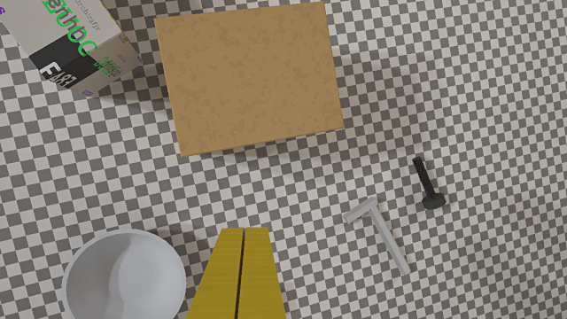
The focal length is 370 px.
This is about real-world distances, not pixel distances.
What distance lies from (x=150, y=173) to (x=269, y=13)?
0.15 meters

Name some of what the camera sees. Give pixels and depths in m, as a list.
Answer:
- bowl [124, 278]: 0.282 m
- bolt [427, 185]: 0.327 m
- hex key [382, 229]: 0.323 m
- box [249, 75]: 0.203 m

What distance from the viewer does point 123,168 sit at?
11.12 inches

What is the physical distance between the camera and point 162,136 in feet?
0.94

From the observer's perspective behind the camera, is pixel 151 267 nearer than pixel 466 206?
Yes

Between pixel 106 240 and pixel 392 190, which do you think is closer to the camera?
pixel 106 240

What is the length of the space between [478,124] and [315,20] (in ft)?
0.73

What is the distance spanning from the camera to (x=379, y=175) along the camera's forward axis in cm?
33.0

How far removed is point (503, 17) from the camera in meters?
0.35

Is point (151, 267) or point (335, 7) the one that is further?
point (335, 7)

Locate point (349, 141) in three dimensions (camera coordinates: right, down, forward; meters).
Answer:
(0.057, -0.016, 0.322)

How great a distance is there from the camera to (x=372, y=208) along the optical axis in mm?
320

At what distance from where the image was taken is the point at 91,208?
10.96 inches

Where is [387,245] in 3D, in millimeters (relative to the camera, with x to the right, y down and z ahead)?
(91, 76, 328)

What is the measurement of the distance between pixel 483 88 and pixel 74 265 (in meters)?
0.37

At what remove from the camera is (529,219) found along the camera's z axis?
1.208 feet

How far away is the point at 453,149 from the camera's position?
1.134 ft

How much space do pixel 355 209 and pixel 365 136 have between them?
6.4cm
